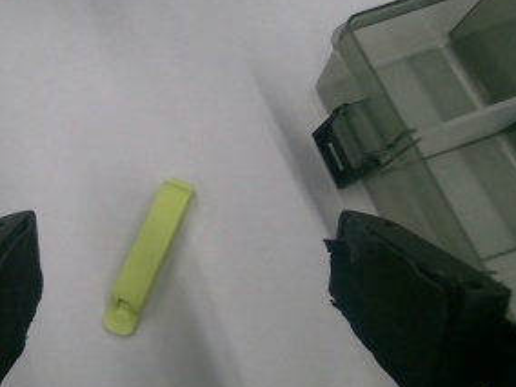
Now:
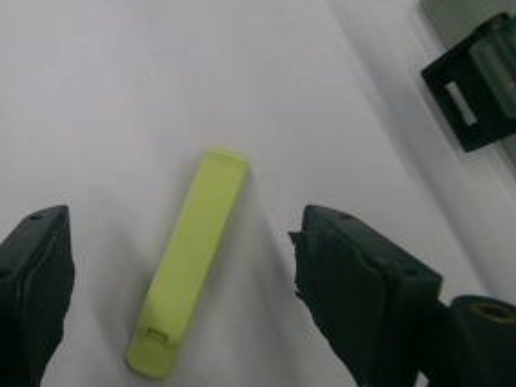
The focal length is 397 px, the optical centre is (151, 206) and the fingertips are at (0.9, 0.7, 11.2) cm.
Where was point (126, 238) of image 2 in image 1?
[102, 242]
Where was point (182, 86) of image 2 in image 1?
[151, 133]
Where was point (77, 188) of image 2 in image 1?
[71, 203]
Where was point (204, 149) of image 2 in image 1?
[164, 180]
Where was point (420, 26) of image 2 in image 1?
[318, 102]
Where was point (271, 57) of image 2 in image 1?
[215, 117]
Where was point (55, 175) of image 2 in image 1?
[56, 193]
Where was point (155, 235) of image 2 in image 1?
[125, 239]
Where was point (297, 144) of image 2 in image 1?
[230, 180]
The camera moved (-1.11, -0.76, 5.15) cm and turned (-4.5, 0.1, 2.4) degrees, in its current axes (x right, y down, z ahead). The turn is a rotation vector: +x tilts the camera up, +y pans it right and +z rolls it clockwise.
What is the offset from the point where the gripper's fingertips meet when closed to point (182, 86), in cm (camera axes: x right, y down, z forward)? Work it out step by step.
In image 1: (151, 133)
Lens distortion: small
Without the rotation = (151, 133) rotated by (4.5, -0.1, -2.4) degrees = (147, 100)
Parallax in x = 147 - 182 = -35 px
Pixels from centre = 147 - 151 = -4 px
Depth = (focal length * move right - pixels from centre * move ahead) / parallax = (397 * (-1.11) - (-4) * 5.15) / (-35) = (-440.67 - (-20.6)) / (-35) = -420.07 / (-35) = 12.0 cm
Right of the camera = (x - centre x) * depth / focal length = (182 - 151) * 12.0 / 397 = 0.9 cm
Down from the camera = (y - centre y) * depth / focal length = (86 - 206) * 12.0 / 397 = -3.6 cm
From the fingertips = (right, down, depth) - fingertips = (0.9, -3.6, 12.0) - (0.9, 0.7, 11.2) = (0.0, -4.3, 0.8) cm
Would closing now pinch that exact spot? no
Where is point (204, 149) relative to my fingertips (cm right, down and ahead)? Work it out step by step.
In image 1: (164, 180)
Lens distortion: small
Without the rotation = (164, 180) rotated by (4.5, -0.1, -2.4) degrees = (162, 148)
Parallax in x = 162 - 204 = -42 px
Pixels from centre = 162 - 151 = 11 px
Depth = (focal length * move right - pixels from centre * move ahead) / parallax = (397 * (-1.11) - 11 * 5.15) / (-42) = (-440.67 - 56.65) / (-42) = -497.32 / (-42) = 11.8 cm
Right of the camera = (x - centre x) * depth / focal length = (204 - 151) * 11.8 / 397 = 1.6 cm
Down from the camera = (y - centre y) * depth / focal length = (149 - 206) * 11.8 / 397 = -1.7 cm
From the fingertips = (right, down, depth) - fingertips = (1.6, -1.7, 11.8) - (0.9, 0.7, 11.2) = (0.7, -2.4, 0.6) cm
Would closing now pinch that exact spot? no
